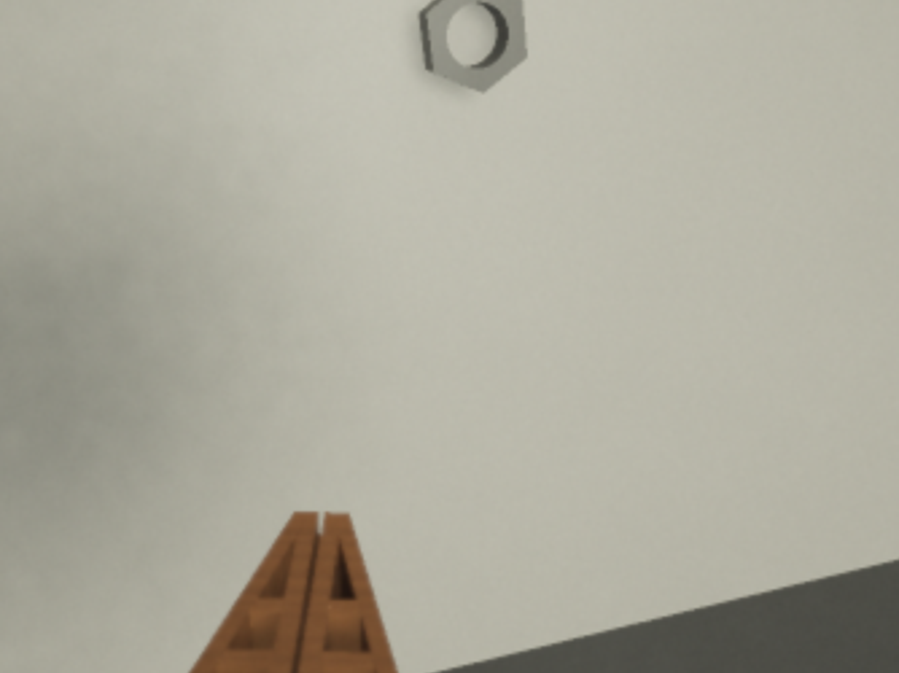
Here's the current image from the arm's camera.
With a tolerance of 2.3 cm, is the gripper pointed at the nut at pixel (504, 33)? True or false?
=> False.
What's the lateral misalignment of the spot at (318, 146) relative to the jaws, in cm?
=> Left 2.6 cm.
Compute the depth of the nut at pixel (504, 33) in camera coordinates. Measure in cm.
=> Around 32.3 cm.
How far does the hand have to reach forward to get level with the spot at (318, 146), in cm?
=> Around 25.0 cm.
